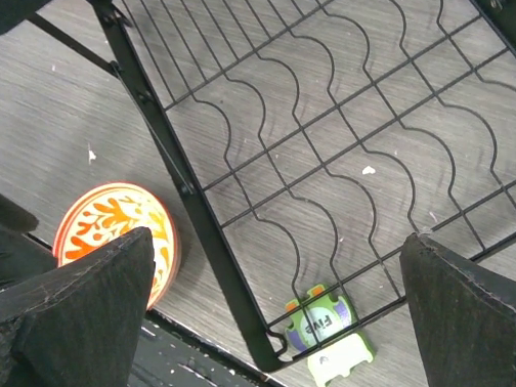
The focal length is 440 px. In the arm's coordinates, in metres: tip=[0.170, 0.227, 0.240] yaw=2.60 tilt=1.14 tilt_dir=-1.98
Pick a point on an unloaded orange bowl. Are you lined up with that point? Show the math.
Unloaded orange bowl: at (117, 208)
Spot straight below the gripper: (353, 276)
Offset right in the image: about -0.201 m
Offset up in the image: about 0.060 m
Image right, in the arm's axes = (cos(yaw), sin(yaw)) = (cos(2.60), sin(2.60)) = (-0.857, 0.516)
Image up, in the arm's axes = (-sin(yaw), cos(yaw)) = (-0.516, -0.857)
Move = offset right * image right + offset up * image up = -0.201 * (-0.857, 0.516) + 0.060 * (-0.516, -0.857) = (0.141, -0.155) m
New position = tip + move = (0.170, 0.227) + (0.141, -0.155) = (0.311, 0.072) m
Length of the move = sqrt(0.141^2 + (-0.155)^2) = 0.210 m
Lined up (within 0.02 m)? 0.210 >= 0.02, so no
